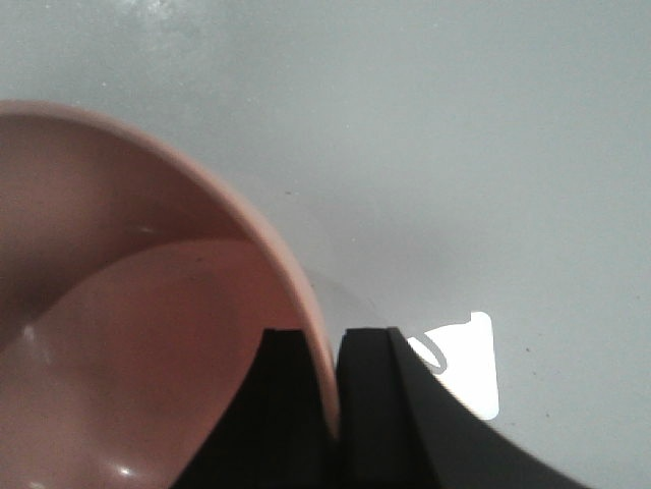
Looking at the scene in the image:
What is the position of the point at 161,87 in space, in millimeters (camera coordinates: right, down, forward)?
(-60, -54, 187)

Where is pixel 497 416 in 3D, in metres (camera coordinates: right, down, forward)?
(0.068, 0.070, 0.194)

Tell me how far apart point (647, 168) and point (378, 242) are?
0.11 m

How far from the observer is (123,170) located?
0.501ft

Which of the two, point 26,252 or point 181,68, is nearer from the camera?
point 26,252

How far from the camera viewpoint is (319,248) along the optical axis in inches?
7.47

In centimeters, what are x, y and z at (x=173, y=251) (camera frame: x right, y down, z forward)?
(-5.2, 0.6, 17.5)

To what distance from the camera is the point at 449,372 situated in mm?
194

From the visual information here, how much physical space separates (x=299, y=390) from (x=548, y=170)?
148mm

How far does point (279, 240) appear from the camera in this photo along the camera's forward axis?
0.594 ft

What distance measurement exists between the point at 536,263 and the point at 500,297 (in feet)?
0.06

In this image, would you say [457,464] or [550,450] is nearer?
[457,464]

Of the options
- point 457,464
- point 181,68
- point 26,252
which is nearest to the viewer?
point 457,464

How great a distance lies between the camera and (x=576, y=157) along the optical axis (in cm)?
19.3

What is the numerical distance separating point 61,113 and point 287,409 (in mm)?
147

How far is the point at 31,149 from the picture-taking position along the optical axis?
0.443ft

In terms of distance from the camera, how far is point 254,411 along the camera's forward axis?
82 mm

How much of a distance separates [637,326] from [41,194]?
21.2 cm

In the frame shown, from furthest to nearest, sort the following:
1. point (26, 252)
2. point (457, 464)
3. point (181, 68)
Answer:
point (181, 68)
point (26, 252)
point (457, 464)

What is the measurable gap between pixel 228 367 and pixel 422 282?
79 millimetres

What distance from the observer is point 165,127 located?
0.19 m

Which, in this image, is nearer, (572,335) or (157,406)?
(157,406)

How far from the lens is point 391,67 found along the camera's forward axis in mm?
192
